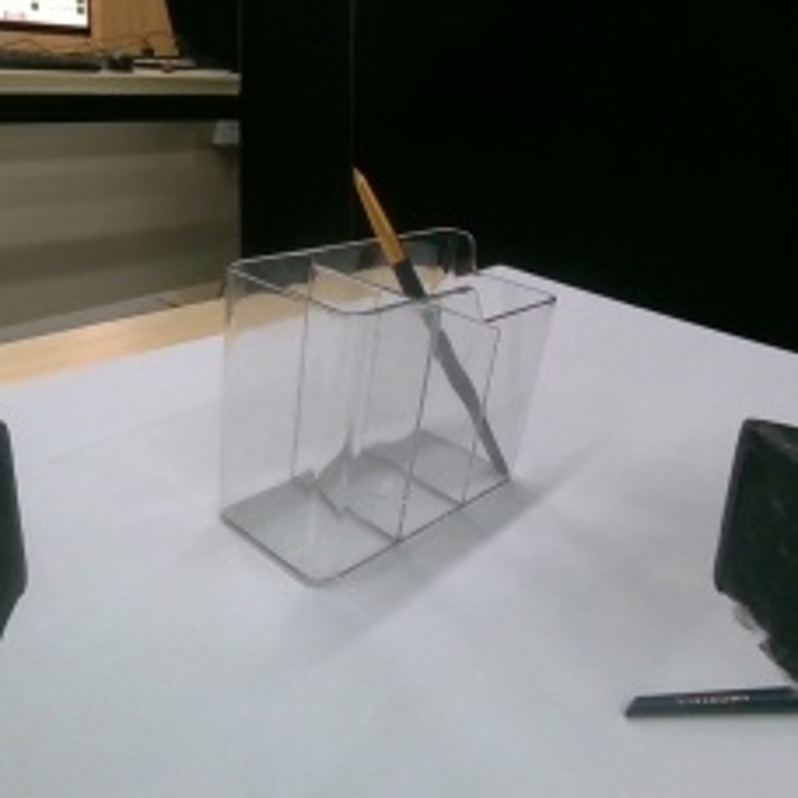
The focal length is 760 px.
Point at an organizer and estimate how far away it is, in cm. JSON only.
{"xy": [379, 379], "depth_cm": 24.0}
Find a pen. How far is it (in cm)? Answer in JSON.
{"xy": [729, 701], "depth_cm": 23.0}
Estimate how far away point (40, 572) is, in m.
0.26
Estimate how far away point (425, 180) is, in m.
1.48
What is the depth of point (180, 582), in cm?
26.1
